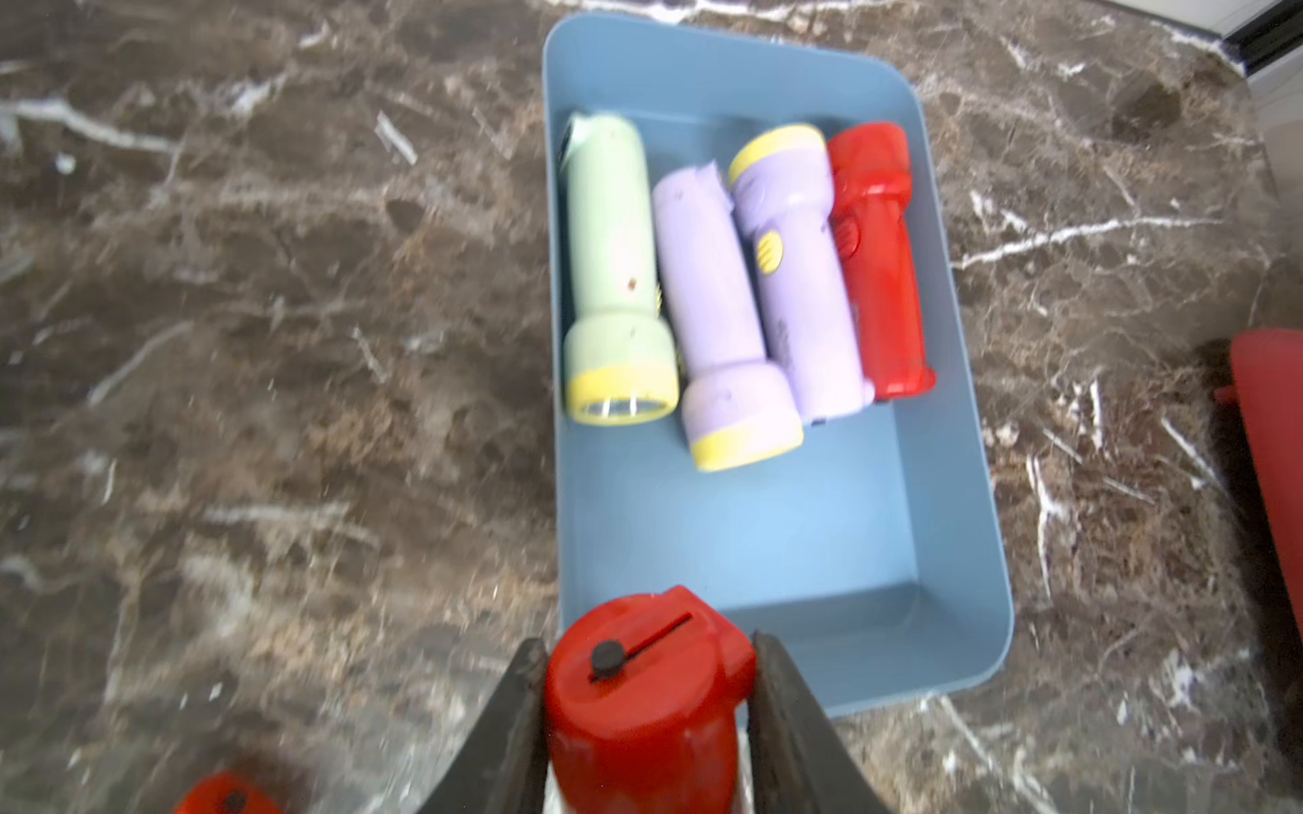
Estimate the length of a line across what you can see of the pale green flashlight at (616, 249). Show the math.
Physical size: about 12.3 cm
Opposite edges: (613, 115), (622, 425)
Size in pixels = sqrt((622 - 613)^2 + (425 - 115)^2) = 310 px
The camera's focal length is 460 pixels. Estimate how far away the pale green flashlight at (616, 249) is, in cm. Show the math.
Depth = focal length * physical size / size in pixels = 460 * 12.3 / 310 = 18.3 cm
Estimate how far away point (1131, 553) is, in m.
0.26
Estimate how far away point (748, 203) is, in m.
0.20
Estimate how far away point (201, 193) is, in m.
0.19
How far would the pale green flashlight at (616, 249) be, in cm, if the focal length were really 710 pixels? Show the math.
Depth = focal length * physical size / size in pixels = 710 * 12.3 / 310 = 28.2 cm
